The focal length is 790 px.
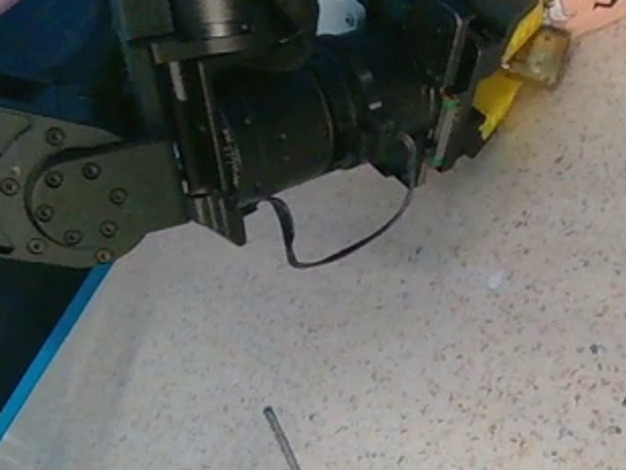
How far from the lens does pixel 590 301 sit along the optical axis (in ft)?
1.052

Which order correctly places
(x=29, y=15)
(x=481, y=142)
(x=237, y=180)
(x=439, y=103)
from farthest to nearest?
(x=29, y=15) → (x=481, y=142) → (x=439, y=103) → (x=237, y=180)

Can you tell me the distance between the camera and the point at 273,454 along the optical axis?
0.404 meters

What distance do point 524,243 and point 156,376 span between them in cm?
28.9

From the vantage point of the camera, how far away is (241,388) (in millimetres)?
464

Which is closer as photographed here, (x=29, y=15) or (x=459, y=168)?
(x=459, y=168)

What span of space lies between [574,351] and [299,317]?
19.2 cm

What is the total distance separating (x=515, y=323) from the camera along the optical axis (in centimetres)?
34.2

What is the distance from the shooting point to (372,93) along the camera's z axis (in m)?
0.343

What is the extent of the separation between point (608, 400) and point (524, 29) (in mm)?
183

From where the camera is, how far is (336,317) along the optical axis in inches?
17.30

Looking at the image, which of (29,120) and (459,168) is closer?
(29,120)

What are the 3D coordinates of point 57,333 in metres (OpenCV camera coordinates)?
(-0.245, 0.096, 0.767)

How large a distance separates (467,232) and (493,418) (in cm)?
11.5

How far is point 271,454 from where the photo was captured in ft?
1.328

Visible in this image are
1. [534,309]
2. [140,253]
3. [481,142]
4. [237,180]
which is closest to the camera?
[237,180]

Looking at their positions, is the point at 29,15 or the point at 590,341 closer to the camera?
the point at 590,341

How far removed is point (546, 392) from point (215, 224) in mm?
149

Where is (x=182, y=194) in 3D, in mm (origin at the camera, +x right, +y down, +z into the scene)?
(-50, -15, 311)

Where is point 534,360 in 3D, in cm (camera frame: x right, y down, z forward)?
(9.2, 5.2, 32.2)

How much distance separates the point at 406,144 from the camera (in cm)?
37.4

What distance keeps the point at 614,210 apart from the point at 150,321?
37.7 cm

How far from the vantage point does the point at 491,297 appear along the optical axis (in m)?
0.362
